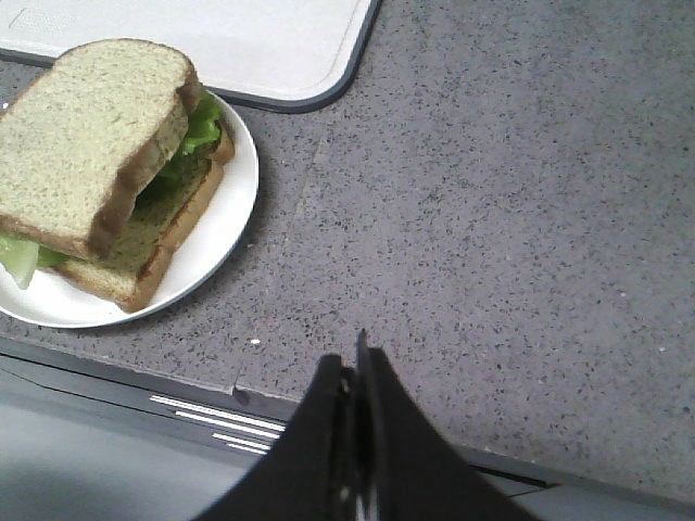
Question: What's the z-distance of the surface at (422, 366) from the camera? Report lengths in centimetres. Round it. Tell me briefly.
Answer: Maybe 29 cm.

Question: Straight-line distance, the surface at (413, 164) to the surface at (627, 250)? Report lengths in centimetres. Round it. Answer in a sentence.
Answer: I get 14 cm.

Question: In this picture, how far from the camera is the surface at (413, 164)? Report lengths in centimetres. Round it. Answer in a sentence.
Answer: The depth is 35 cm.

Question: Tell me which of the surface at (286, 117) and the surface at (561, 353) sits nearer to the lens. Answer in a sentence.
Answer: I'd say the surface at (561, 353).

Question: closest to cam between the surface at (627, 250) and the surface at (644, 406)? Answer in a sentence.
Answer: The surface at (644, 406) is nearer the lens.

